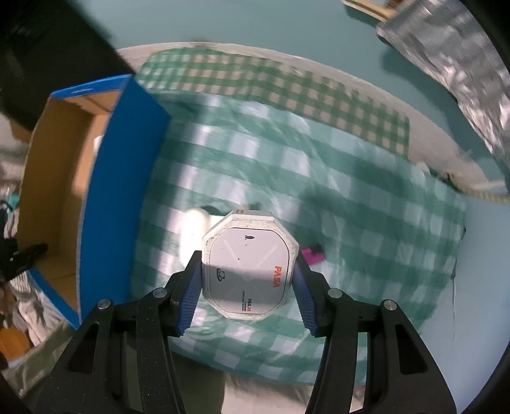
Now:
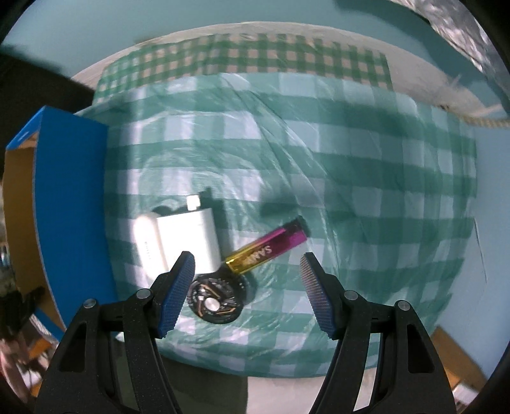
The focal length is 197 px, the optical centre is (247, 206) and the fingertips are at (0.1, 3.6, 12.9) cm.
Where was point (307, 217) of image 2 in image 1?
[326, 245]
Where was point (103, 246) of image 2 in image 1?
[134, 227]
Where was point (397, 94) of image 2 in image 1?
[412, 166]
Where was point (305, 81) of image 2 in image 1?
[349, 140]
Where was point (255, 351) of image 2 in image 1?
[252, 349]
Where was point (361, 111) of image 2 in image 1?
[384, 175]
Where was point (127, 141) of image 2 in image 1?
[190, 139]
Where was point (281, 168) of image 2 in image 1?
[317, 203]
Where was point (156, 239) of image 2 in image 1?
[204, 233]
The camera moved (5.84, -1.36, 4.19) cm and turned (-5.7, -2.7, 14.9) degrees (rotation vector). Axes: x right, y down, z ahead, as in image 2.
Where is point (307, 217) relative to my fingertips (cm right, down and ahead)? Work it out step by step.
Same point in image 1: (326, 245)
Lens distortion: too large to triangulate
Depth: about 18.4 cm
Right of the camera: about 5.8 cm
Down from the camera: about 1.1 cm
From the fingertips = (right, down, depth) - fingertips = (5.8, 1.1, 18.4) - (0.1, 3.6, 12.9) = (5.7, -2.5, 5.5) cm
Would closing now pinch that exact spot? no
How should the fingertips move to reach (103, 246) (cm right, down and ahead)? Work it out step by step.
Same point in image 1: (134, 227)
Lens distortion: too large to triangulate
Depth: about 20.7 cm
Right of the camera: about -19.1 cm
Down from the camera: about 5.4 cm
From the fingertips = (right, down, depth) - fingertips = (-19.1, 5.4, 20.7) - (0.1, 3.6, 12.9) = (-19.2, 1.8, 7.8) cm
Would closing now pinch that exact spot? no
